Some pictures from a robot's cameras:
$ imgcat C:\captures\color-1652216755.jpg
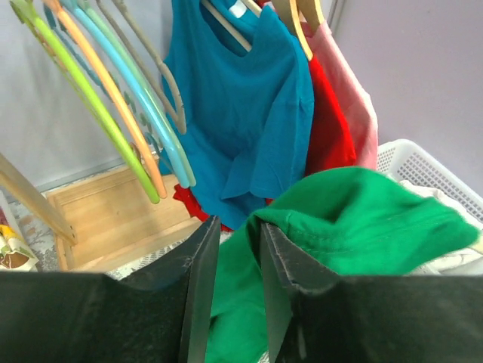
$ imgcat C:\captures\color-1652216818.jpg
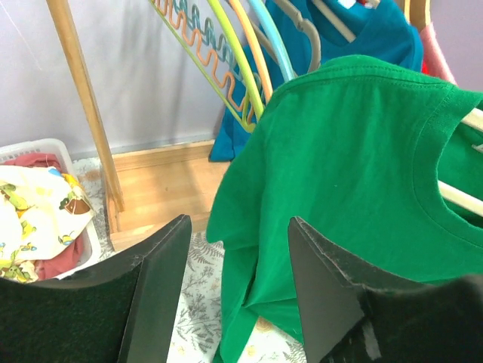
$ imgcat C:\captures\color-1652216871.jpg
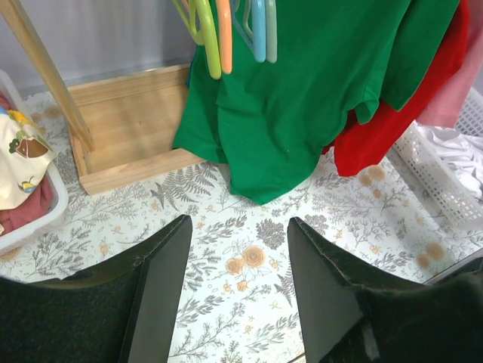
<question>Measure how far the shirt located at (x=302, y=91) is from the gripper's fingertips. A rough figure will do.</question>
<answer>41 cm</answer>
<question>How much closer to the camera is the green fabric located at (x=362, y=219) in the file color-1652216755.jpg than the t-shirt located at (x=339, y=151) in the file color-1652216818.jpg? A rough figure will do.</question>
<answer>9 cm</answer>
